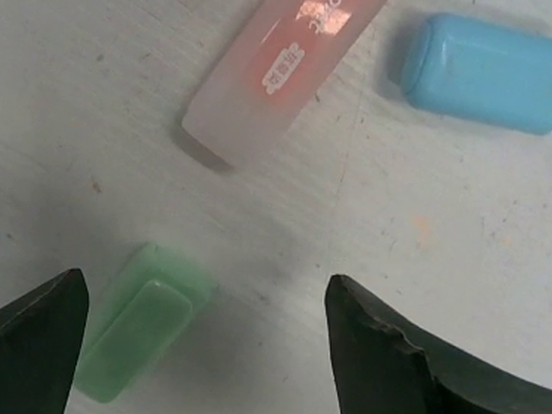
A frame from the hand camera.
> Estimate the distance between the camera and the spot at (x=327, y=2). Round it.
14 cm
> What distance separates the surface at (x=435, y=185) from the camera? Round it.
17 cm
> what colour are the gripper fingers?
black
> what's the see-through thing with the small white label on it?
a pinkish plastic tube or bottle
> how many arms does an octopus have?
eight
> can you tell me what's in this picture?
a robot gripper's dark fingers over a scuffed pale surface with three small plastic-looking items lying on it.
